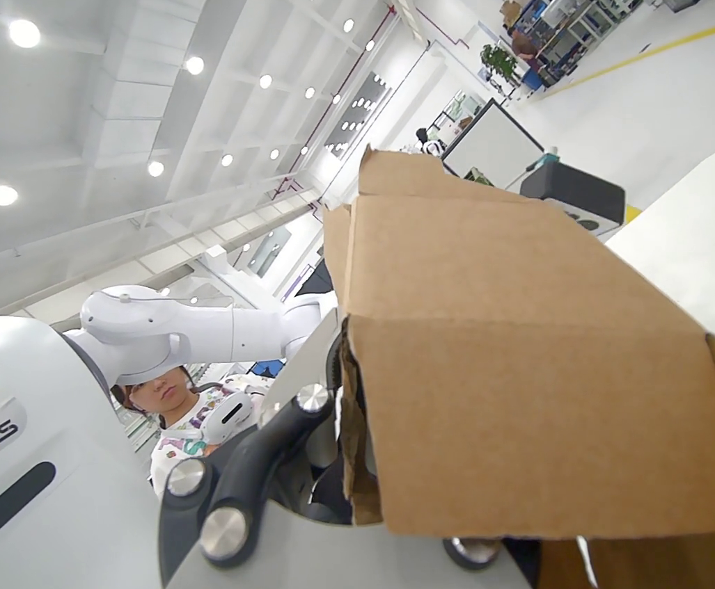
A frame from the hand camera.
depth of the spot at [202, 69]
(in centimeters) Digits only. 435.5
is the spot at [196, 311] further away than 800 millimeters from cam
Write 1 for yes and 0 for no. 0
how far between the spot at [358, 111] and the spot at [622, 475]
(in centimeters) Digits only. 696.3
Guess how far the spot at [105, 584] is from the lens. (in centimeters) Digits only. 30.3
